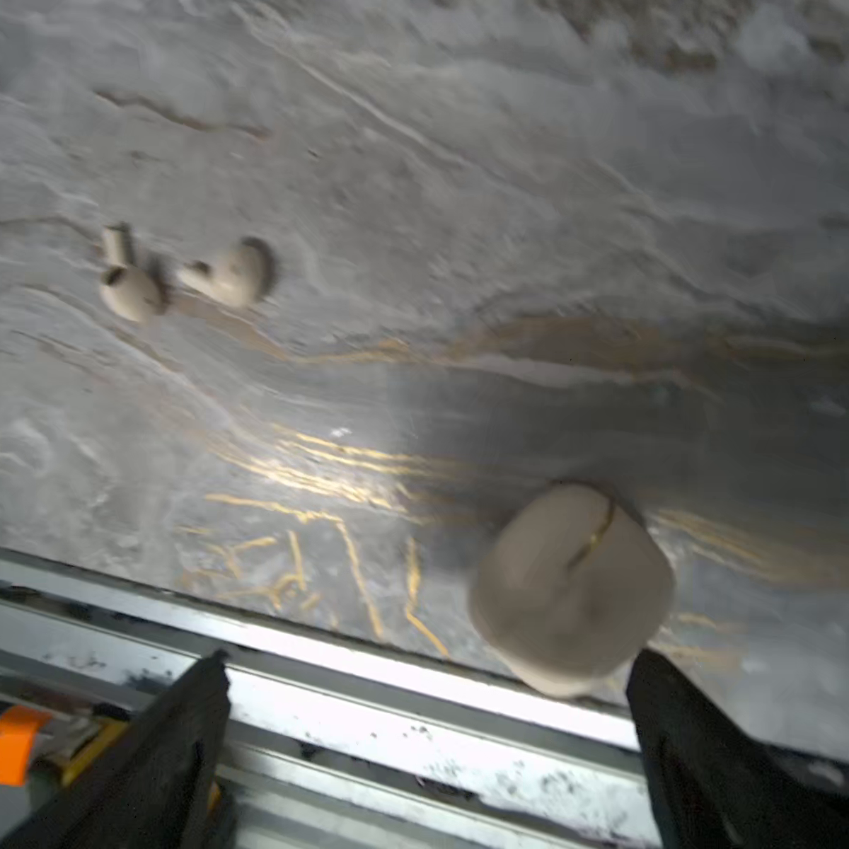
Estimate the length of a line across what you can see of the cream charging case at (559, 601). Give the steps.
Actual span ~ 5.3 cm
Edges: (501, 660), (641, 520)
Span in the image = sqrt((641 - 501)**2 + (660 - 520)**2) = 198 px
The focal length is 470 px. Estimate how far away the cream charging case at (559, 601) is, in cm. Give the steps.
Depth = focal length * actual span / span in the image = 470 * 5.3 / 198 = 12.6 cm
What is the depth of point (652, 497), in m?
0.138
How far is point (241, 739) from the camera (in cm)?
18.2
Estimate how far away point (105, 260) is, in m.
0.166
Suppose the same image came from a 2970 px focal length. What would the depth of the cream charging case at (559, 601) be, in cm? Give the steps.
Depth = focal length * actual span / span in the image = 2970 * 5.3 / 198 = 79.5 cm
